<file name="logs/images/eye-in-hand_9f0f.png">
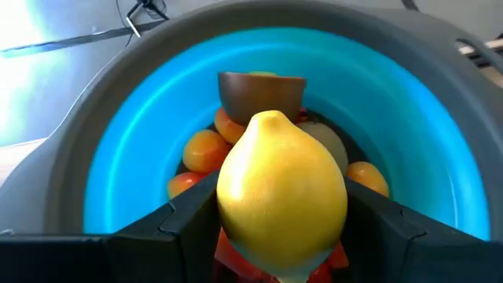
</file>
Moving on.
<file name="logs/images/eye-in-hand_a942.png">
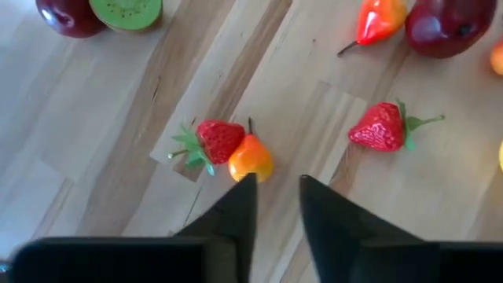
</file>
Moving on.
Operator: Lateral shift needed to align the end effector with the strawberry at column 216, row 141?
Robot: left 3.5 cm
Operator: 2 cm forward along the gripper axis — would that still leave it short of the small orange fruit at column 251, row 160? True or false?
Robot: true
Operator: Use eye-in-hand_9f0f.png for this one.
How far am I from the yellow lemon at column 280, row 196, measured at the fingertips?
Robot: 4.5 cm
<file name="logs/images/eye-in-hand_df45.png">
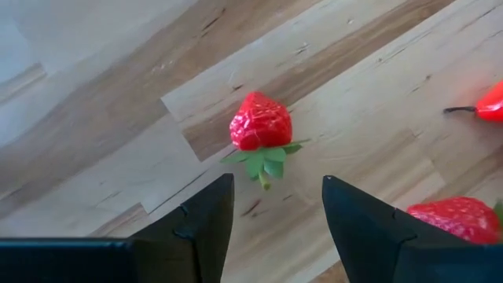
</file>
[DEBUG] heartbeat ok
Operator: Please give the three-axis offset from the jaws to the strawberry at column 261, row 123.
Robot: left 0.6 cm, up 2.4 cm, forward 1.8 cm
